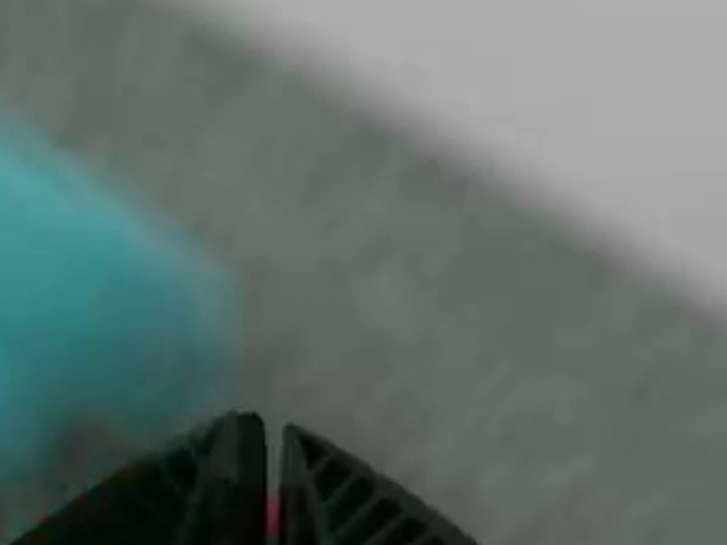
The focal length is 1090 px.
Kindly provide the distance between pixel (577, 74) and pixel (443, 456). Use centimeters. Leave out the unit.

21.4

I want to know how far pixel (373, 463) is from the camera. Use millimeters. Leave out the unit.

480

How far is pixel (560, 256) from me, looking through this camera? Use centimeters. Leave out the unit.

62.1

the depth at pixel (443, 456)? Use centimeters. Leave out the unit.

50.3

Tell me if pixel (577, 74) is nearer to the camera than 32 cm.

no

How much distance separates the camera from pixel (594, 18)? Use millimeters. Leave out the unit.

547

